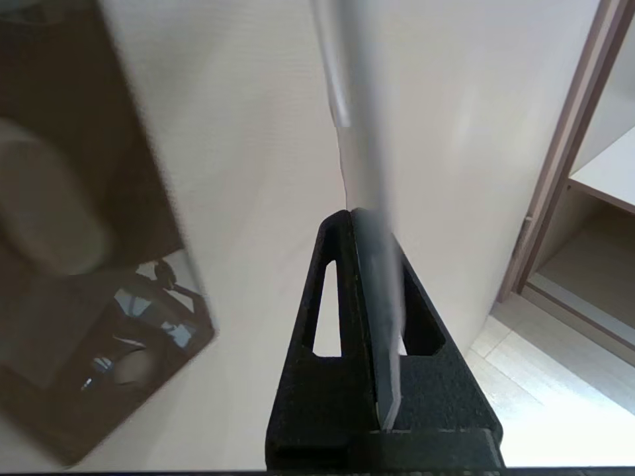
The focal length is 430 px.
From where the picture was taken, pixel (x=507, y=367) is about 1026 mm away.
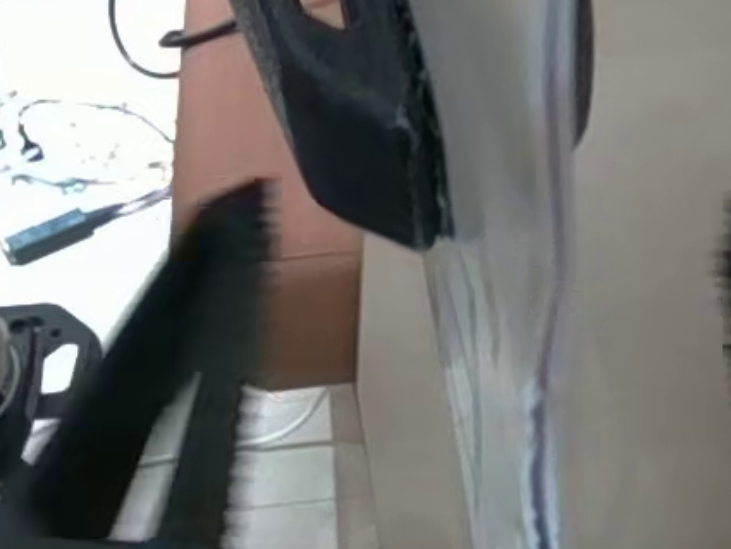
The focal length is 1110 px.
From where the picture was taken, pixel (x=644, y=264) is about 774 mm away.
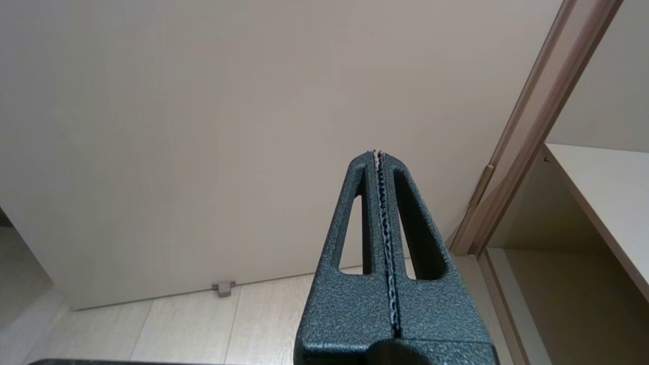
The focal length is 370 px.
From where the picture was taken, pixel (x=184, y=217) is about 721 mm away.
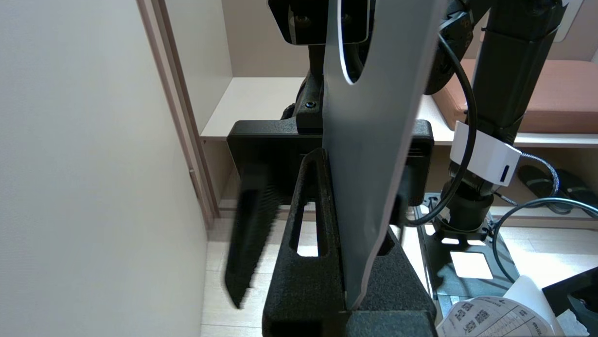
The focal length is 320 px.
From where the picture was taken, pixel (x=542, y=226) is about 1199 mm away.
